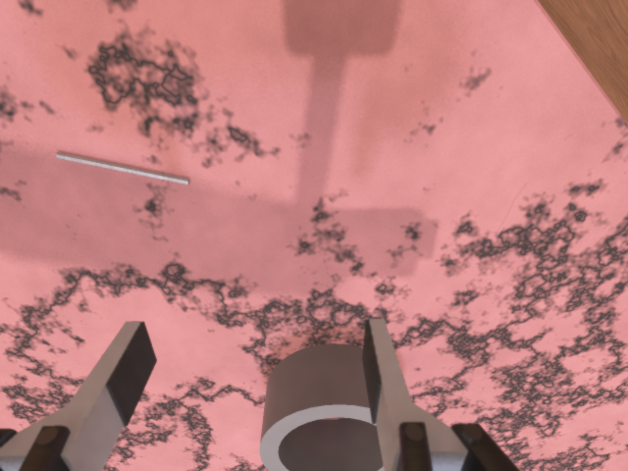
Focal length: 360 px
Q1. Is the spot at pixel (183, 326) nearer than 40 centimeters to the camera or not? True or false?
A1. true

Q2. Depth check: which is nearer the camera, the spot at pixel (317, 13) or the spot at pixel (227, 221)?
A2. spot at pixel (317, 13)

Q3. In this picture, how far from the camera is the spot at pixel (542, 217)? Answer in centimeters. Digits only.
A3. 20.8

